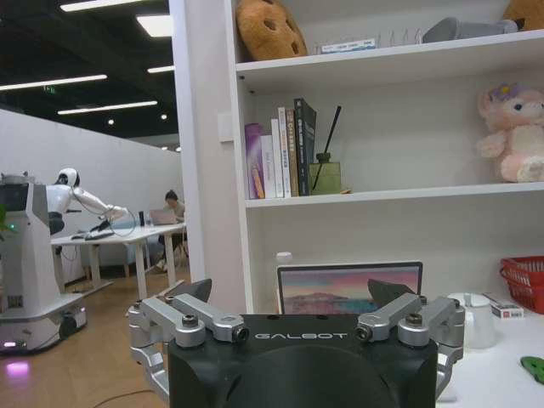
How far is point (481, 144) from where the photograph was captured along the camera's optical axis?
89.1 centimetres

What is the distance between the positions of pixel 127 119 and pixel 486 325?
7189 mm

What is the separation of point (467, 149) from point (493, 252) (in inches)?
12.80

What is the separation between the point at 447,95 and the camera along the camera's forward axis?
3.287 feet

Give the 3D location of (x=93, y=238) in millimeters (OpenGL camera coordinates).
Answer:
(-1784, -290, -3292)

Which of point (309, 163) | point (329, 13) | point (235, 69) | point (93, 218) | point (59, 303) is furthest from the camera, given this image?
point (93, 218)

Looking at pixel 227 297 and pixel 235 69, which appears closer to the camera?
pixel 235 69

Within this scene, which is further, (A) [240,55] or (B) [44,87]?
(B) [44,87]

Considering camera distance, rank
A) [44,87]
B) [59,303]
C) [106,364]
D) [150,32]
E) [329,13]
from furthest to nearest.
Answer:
[44,87] > [150,32] > [59,303] > [106,364] > [329,13]

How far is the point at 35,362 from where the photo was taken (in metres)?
2.364

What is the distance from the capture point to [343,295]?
2.368 ft

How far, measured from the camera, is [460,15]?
97.6cm

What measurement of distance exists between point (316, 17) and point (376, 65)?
0.318 meters

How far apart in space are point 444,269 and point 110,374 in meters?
2.126

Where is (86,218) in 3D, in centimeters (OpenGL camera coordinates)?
(-247.8, -12.9, -440.6)

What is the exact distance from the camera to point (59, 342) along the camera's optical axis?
267.3 cm

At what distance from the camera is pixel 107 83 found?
6487 mm

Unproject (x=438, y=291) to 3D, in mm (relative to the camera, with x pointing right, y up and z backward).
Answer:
(514, -256, -1040)

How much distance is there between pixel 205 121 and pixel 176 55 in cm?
23.7

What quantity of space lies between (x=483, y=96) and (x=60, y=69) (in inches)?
288.71

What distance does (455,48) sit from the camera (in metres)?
0.776

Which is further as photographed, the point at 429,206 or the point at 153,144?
the point at 153,144

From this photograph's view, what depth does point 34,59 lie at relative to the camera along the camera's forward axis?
5.975 m
